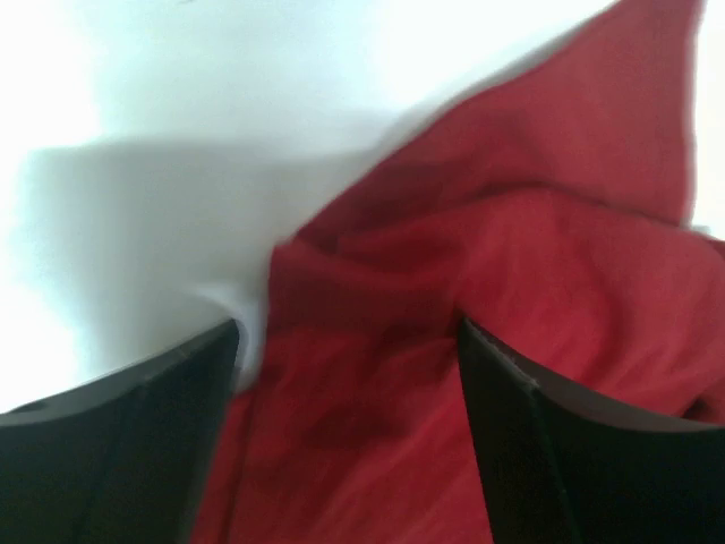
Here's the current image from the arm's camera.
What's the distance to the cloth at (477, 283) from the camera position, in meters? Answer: 0.156 m
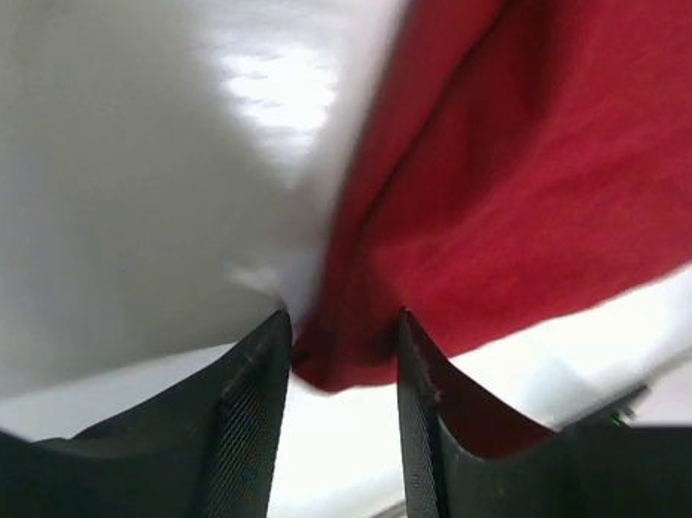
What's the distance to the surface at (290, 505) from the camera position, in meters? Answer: 0.252 m
